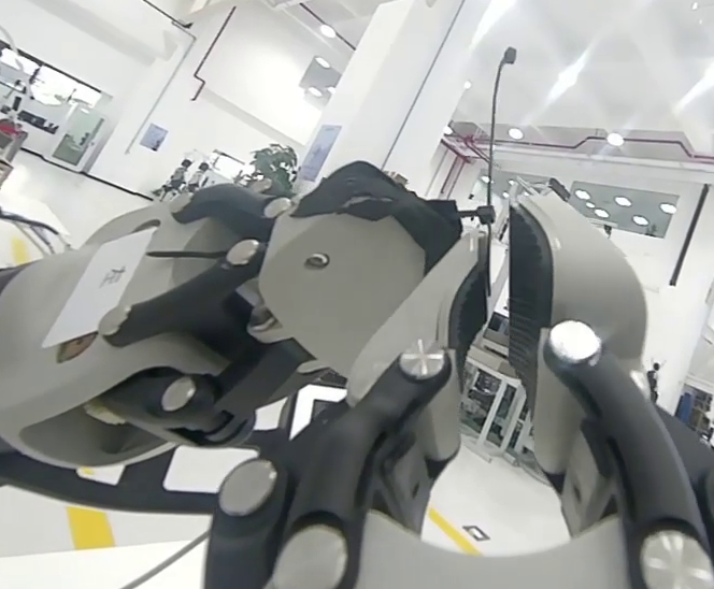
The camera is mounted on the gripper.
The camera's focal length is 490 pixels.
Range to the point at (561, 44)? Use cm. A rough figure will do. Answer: Around 486 centimeters
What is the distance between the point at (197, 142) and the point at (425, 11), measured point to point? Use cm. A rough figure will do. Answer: Around 387 centimeters
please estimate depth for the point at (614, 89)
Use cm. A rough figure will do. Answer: Around 501 centimeters
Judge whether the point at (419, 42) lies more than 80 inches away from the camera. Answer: Yes
